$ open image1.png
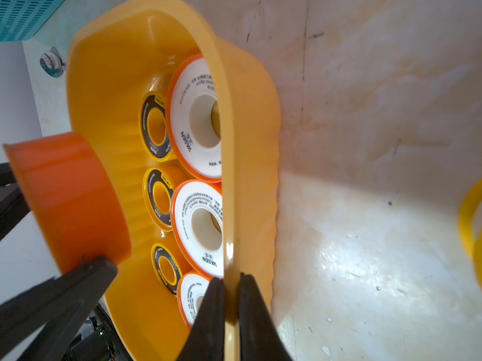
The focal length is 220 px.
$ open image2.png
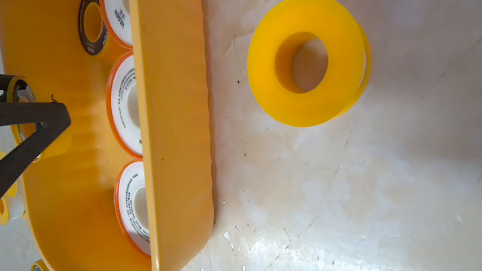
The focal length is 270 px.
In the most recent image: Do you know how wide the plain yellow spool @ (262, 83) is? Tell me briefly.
I'd put it at 5.8cm.
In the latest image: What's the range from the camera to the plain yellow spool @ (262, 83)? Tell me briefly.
Somewhere near 14.3cm.
